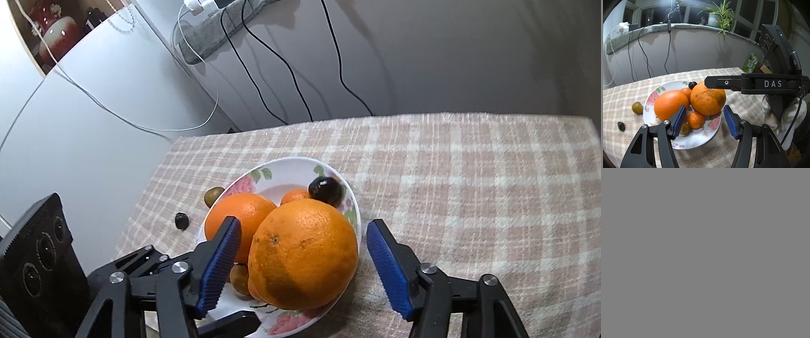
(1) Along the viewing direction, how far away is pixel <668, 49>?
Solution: 369 millimetres
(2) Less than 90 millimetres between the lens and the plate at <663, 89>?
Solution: nope
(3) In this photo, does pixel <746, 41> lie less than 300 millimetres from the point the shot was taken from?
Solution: nope
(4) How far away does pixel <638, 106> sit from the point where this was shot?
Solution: 138 millimetres
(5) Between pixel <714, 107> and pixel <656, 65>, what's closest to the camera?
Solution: pixel <714, 107>
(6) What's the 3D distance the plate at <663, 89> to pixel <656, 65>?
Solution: 296 millimetres
